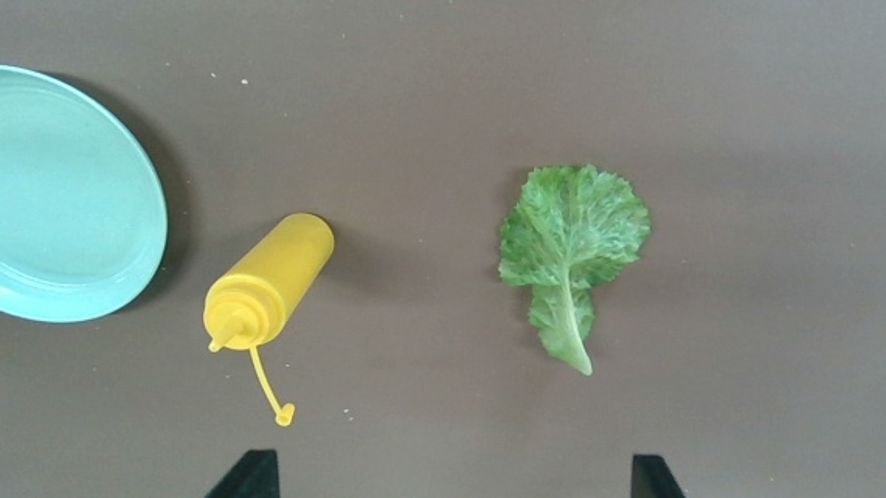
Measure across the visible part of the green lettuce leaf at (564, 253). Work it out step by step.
Actual span ≈ 13.5 cm
Edge pixels: (535, 324), (599, 171)
Span in pixels = sqrt((599 - 535)^2 + (324 - 171)^2) = 166 px
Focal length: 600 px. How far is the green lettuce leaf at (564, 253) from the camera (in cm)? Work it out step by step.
Depth = focal length * actual span / span in pixels = 600 * 13.5 / 166 = 48.8 cm
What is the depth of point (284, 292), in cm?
35.9
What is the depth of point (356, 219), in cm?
48.3
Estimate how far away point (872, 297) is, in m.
0.52
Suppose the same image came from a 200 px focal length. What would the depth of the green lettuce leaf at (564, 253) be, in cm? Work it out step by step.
Depth = focal length * actual span / span in pixels = 200 * 13.5 / 166 = 16.3 cm
